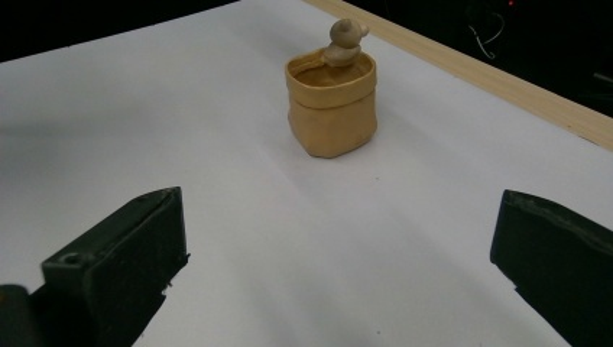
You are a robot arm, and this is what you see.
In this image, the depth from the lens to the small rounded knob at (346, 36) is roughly 26.1 centimeters.
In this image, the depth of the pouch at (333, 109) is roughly 25.3 centimeters.
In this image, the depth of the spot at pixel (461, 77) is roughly 42.3 centimeters.
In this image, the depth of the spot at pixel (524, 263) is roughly 7.0 centimeters.
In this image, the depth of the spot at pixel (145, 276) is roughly 7.0 centimeters.
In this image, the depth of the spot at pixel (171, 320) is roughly 20.3 centimeters.
